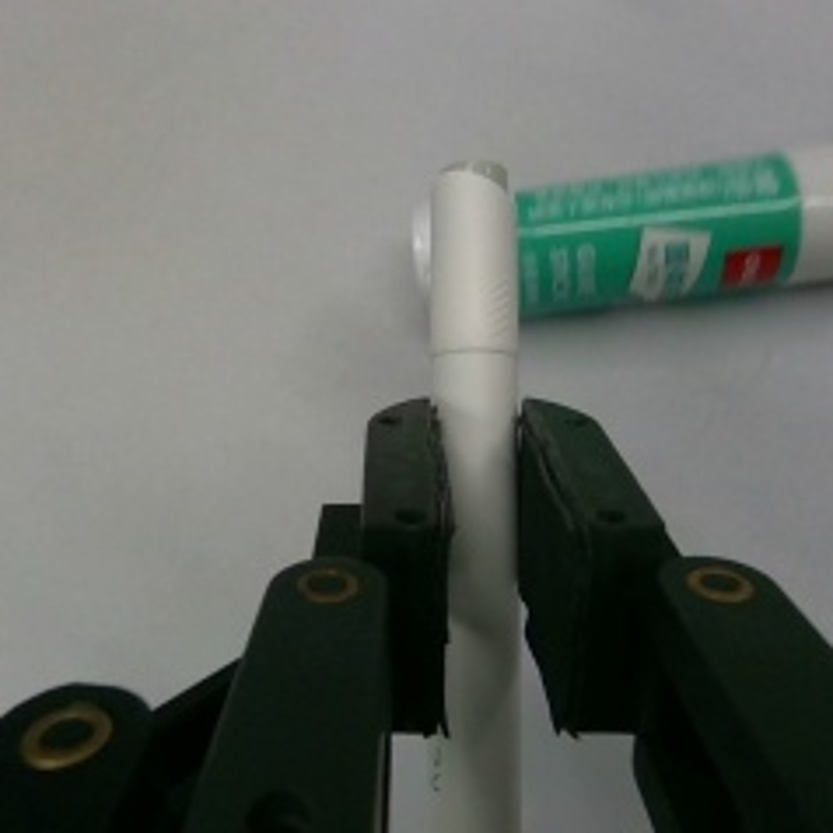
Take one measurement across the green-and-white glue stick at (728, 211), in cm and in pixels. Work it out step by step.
Physical span: about 2.5 cm
Edge pixels: (721, 163), (740, 291)
Span in pixels = sqrt((740 - 721)^2 + (291 - 163)^2) = 129 px
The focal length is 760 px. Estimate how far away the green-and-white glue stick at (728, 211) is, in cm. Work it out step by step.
Depth = focal length * physical span / span in pixels = 760 * 2.5 / 129 = 14.7 cm
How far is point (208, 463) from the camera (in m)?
0.167
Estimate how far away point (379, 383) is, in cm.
16.6
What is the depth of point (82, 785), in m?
0.051
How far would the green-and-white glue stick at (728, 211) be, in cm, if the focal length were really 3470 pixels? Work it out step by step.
Depth = focal length * physical span / span in pixels = 3470 * 2.5 / 129 = 67.2 cm
